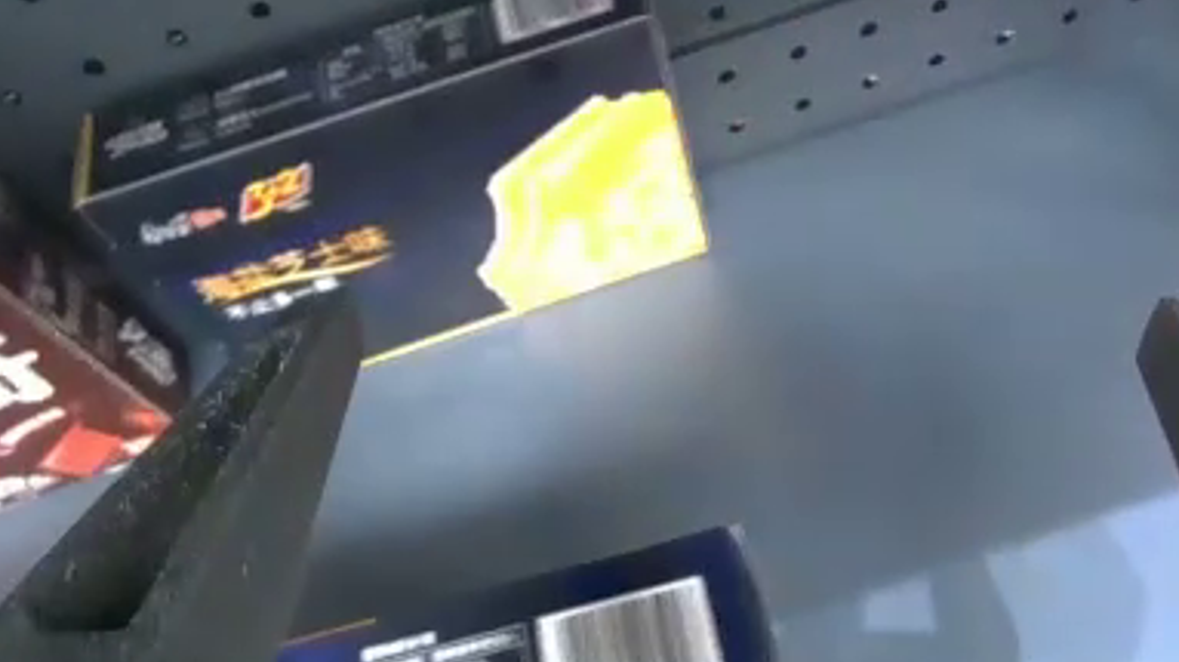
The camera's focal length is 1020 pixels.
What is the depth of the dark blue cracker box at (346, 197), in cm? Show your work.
Real size ≈ 16.2 cm
Edge pixels: (121, 270), (669, 93)
Size in pixels = √((669 − 121)² + (270 − 93)²) = 576 px
Depth = focal length × real size ÷ size in pixels = 1020 × 16.2 ÷ 576 = 28.7 cm
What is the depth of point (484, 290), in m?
0.332
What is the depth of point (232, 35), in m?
0.278
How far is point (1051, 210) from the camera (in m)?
0.333
